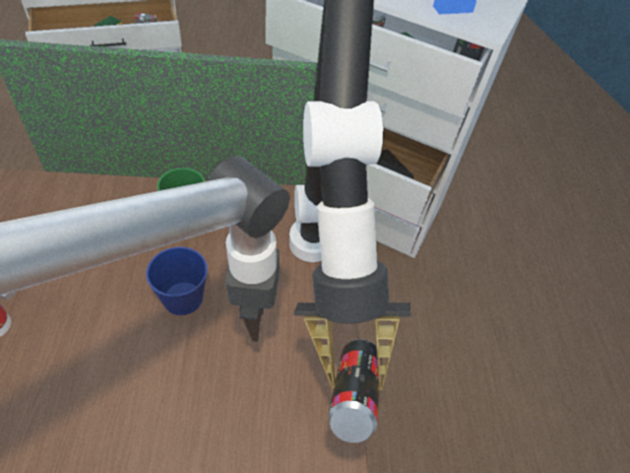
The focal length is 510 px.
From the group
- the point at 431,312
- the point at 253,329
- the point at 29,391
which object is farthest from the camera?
the point at 431,312

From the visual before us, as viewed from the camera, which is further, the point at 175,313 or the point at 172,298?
the point at 175,313

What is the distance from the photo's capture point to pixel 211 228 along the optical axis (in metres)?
0.443

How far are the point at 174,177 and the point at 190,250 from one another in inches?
6.69

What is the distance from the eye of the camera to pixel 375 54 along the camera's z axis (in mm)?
1227

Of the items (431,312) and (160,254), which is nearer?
(160,254)

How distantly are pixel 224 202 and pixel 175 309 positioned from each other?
0.392 metres

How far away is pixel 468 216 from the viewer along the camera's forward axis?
193.9 cm

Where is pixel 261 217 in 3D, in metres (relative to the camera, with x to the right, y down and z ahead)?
(-0.051, -0.018, 0.481)

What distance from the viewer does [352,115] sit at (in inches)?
18.70

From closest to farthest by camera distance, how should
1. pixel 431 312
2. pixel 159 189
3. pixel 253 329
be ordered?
1. pixel 253 329
2. pixel 159 189
3. pixel 431 312

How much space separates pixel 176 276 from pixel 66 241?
505 mm

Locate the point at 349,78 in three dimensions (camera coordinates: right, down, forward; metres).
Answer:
(0.033, -0.149, 0.479)

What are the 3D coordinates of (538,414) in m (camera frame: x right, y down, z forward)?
(0.652, 0.518, 1.475)

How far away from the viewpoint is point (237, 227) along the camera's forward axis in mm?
508

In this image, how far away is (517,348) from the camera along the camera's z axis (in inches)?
63.13

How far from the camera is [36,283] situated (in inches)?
12.78

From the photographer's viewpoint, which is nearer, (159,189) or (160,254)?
(160,254)

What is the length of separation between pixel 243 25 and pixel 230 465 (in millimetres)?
2430

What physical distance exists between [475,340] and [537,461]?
0.375 m

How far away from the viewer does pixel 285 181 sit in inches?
47.30

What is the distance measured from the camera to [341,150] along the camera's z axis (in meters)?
0.479

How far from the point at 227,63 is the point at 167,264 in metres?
0.405
